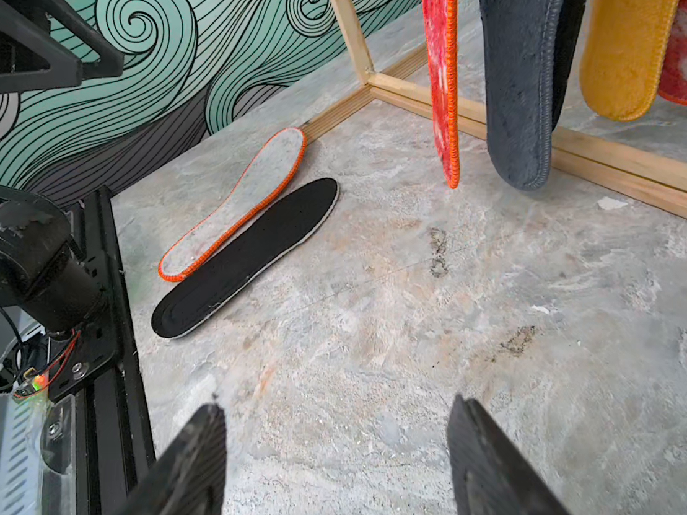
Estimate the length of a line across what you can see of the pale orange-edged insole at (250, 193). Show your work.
Actual size ≈ 24.9 cm
Edges: (170, 281), (304, 135)
Apparent size = sqrt((304 - 170)^2 + (281 - 135)^2) = 198 px
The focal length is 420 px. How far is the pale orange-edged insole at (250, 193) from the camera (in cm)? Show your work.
Depth = focal length * actual size / apparent size = 420 * 24.9 / 198 = 52.8 cm
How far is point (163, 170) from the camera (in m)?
0.714
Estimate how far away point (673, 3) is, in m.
0.259
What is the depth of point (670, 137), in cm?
37.2
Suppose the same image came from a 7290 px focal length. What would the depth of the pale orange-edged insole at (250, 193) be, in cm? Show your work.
Depth = focal length * actual size / apparent size = 7290 * 24.9 / 198 = 916.8 cm
